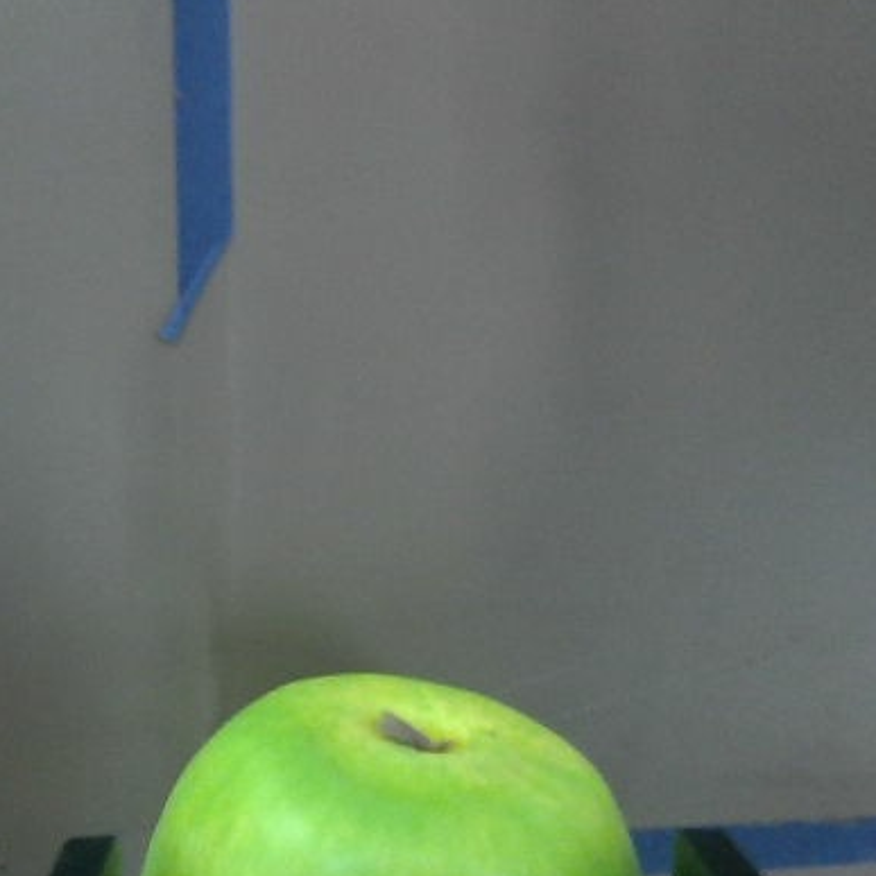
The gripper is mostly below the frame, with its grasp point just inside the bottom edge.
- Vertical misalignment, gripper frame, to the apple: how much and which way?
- Up: 0.3 inches
